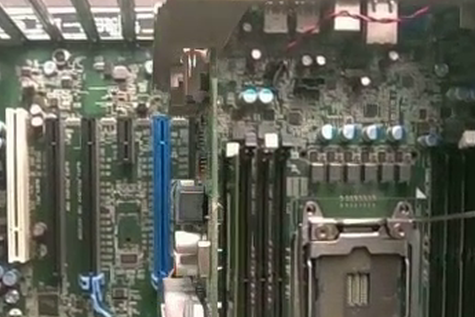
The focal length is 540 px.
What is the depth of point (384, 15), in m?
0.285
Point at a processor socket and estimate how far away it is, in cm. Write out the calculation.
Position in the image: (357, 302)
Opposite edges: (293, 287), (415, 287)
Apparent size = 415 - 293 = 122 px
Real size ~ 7.4 cm
Depth = focal length * real size / apparent size = 540 * 7.4 / 122 = 32.8 cm
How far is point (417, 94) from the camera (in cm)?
31.7
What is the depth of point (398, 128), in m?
0.310
